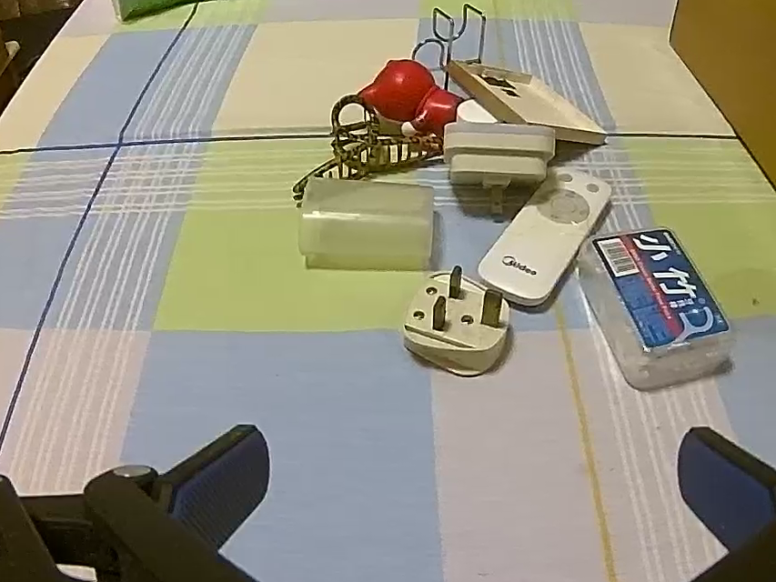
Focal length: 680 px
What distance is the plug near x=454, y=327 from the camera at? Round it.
32 cm.
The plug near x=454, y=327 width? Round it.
5 cm.
